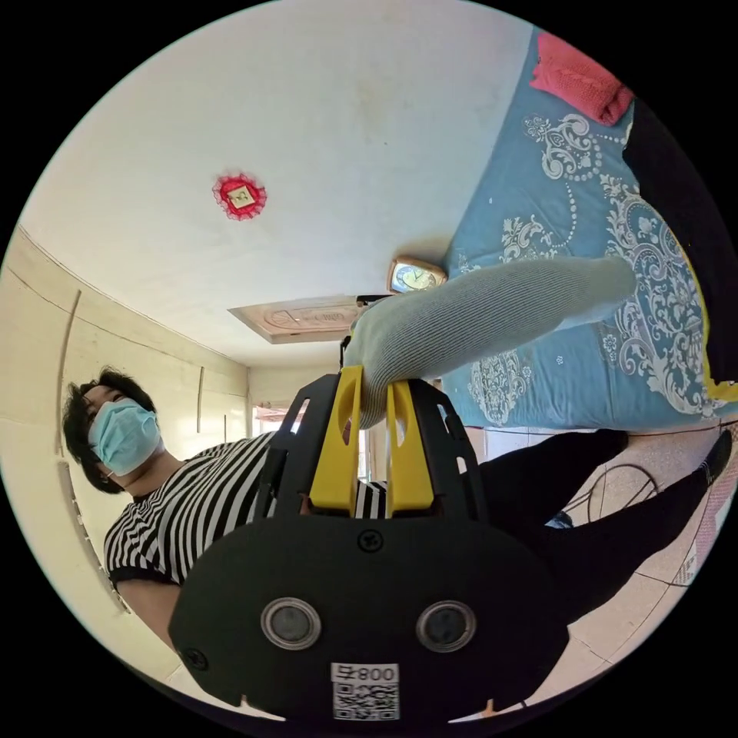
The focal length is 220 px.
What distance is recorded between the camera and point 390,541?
1.76 inches

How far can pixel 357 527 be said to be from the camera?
4.8 cm

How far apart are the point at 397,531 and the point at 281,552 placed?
3.0 cm

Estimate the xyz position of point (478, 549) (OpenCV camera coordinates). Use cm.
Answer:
(2.8, 4.5, 4.1)

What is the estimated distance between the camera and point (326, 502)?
0.195 ft

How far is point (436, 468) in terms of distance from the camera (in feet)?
0.227

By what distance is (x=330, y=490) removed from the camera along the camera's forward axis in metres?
0.063

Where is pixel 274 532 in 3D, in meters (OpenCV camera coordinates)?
(-0.026, 0.041, 0.044)

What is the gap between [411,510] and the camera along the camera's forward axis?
61 millimetres

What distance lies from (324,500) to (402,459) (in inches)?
1.19

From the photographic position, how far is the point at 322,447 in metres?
0.075

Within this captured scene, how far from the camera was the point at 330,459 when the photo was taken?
7.2cm

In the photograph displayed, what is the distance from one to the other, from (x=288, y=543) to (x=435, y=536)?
3.8 centimetres

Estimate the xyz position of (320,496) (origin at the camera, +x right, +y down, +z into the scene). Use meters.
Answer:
(-0.017, 0.038, 0.060)

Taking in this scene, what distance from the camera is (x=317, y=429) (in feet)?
0.265
